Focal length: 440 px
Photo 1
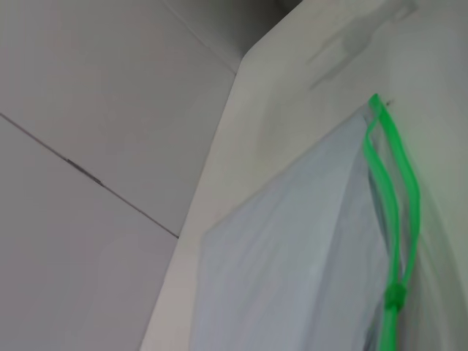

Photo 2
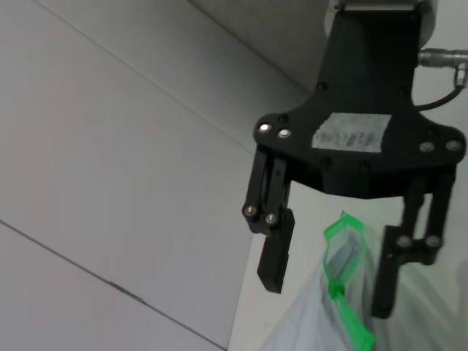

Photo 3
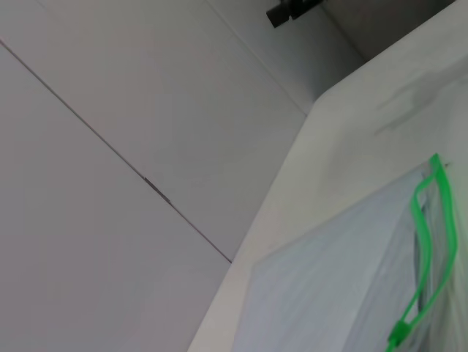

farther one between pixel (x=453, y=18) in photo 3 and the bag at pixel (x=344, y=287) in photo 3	pixel (x=453, y=18) in photo 3
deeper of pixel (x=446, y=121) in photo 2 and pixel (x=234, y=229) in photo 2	pixel (x=234, y=229) in photo 2
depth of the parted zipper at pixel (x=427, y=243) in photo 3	339 mm
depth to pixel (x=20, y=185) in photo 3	463 mm
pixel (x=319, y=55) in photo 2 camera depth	1106 mm
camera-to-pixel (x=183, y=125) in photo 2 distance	752 mm
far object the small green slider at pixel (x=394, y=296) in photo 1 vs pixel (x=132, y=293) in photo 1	pixel (x=132, y=293) in photo 1
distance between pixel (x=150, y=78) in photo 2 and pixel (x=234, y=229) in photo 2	300 mm
